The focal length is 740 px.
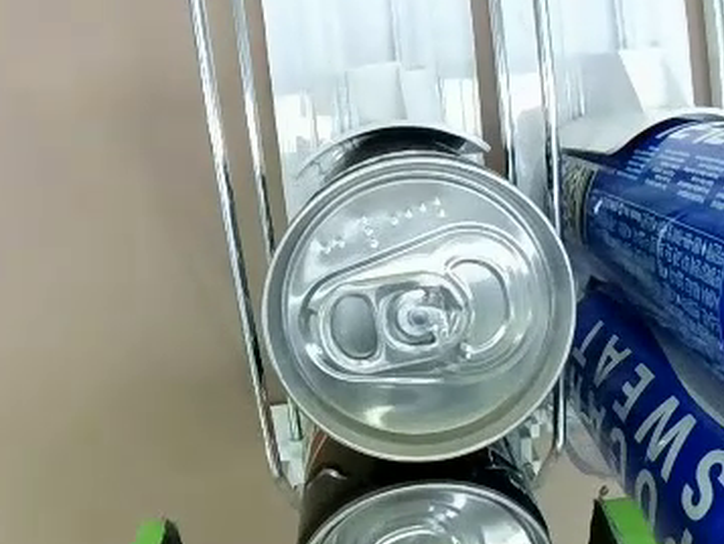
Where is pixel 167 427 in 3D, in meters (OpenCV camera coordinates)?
(-0.072, 0.057, 0.261)

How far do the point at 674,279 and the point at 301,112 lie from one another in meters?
0.134

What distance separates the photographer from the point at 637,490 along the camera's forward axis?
15.5 cm

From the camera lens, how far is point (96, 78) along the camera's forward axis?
0.232 metres

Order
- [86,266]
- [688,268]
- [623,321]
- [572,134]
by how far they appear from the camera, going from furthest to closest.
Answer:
[86,266] > [572,134] > [623,321] > [688,268]

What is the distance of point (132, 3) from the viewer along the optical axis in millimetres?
226

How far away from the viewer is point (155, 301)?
0.820ft

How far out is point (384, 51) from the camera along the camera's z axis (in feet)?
0.732

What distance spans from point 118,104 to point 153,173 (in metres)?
0.027

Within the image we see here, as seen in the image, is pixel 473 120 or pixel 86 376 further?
pixel 86 376

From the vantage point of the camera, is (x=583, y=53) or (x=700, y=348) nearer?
(x=700, y=348)

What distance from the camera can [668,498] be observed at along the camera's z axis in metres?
0.137

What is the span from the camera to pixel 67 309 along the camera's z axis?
0.821 ft

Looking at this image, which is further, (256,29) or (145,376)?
(145,376)

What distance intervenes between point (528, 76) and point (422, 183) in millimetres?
127

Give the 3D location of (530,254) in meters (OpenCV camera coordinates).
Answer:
(0.027, -0.003, 0.117)

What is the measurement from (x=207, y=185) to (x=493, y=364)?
147mm

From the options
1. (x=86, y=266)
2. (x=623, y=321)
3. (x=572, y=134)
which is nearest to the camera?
(x=623, y=321)

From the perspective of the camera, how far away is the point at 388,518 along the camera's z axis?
0.426 feet

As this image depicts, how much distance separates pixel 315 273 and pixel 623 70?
129 mm

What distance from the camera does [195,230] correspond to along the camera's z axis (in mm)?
244

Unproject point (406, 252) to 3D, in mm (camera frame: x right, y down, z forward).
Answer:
(7, -3, 117)

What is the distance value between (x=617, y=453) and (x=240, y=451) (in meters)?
0.144
